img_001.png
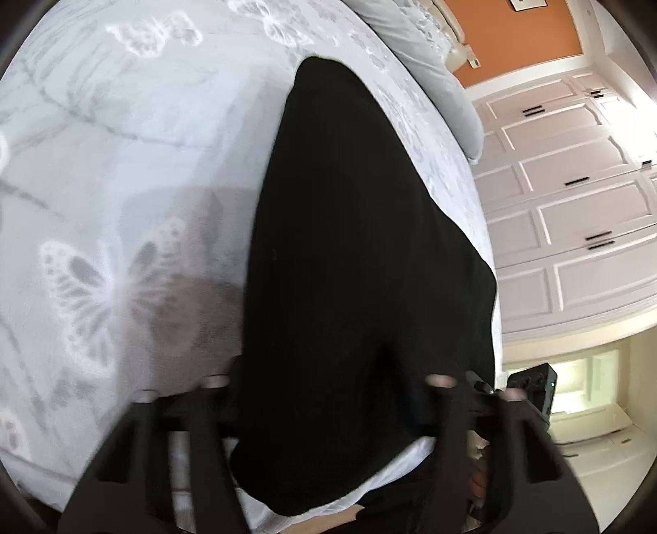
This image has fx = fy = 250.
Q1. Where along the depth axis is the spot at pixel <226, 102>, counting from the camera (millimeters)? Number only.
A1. 126

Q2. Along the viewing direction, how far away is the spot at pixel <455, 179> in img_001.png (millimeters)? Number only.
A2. 576

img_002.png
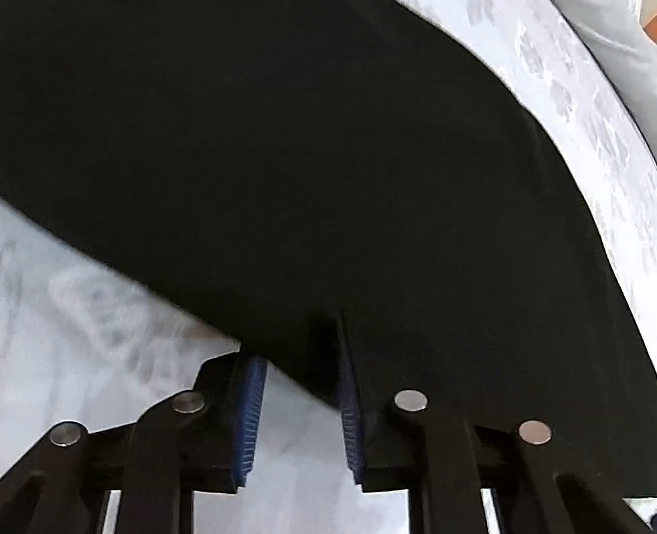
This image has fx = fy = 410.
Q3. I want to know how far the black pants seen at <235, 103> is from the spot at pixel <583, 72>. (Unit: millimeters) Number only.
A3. 665

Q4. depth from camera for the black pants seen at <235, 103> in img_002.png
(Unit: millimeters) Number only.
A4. 138

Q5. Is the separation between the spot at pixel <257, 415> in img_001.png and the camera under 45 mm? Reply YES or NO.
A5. NO.

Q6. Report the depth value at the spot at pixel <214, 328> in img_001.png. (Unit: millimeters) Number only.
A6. 101

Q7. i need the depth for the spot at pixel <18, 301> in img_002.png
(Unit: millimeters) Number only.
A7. 102

